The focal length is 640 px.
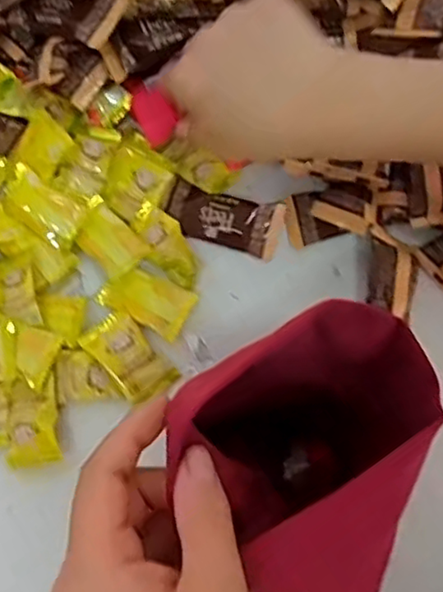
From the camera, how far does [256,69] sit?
1.034 ft

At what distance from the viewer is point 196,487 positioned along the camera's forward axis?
0.778 ft

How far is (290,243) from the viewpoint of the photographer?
41.4cm

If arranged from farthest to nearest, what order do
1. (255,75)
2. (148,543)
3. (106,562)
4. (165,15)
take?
(165,15)
(255,75)
(148,543)
(106,562)

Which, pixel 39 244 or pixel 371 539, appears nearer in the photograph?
pixel 371 539

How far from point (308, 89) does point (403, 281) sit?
14.3 centimetres

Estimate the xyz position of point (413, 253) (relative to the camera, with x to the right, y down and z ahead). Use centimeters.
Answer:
(12.3, -2.7, 40.7)

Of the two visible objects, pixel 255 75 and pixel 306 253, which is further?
pixel 306 253

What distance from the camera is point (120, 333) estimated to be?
384mm

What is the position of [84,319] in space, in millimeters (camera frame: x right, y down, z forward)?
(-84, 14, 392)

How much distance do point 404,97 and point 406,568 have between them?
0.256 m

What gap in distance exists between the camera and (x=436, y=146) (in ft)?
1.030

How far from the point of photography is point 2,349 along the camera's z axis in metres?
0.372

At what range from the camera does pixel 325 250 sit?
414mm

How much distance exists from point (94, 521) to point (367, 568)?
11.8 centimetres

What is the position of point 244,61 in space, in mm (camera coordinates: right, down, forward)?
(12, -118, 316)

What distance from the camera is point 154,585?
21.8cm

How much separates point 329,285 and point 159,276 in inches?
4.30

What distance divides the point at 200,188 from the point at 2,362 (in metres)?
0.165

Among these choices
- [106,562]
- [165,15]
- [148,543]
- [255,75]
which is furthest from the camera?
[165,15]

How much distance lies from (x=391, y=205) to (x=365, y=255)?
0.116 ft

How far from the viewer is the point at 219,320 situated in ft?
1.313

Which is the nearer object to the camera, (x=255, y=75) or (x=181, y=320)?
(x=255, y=75)
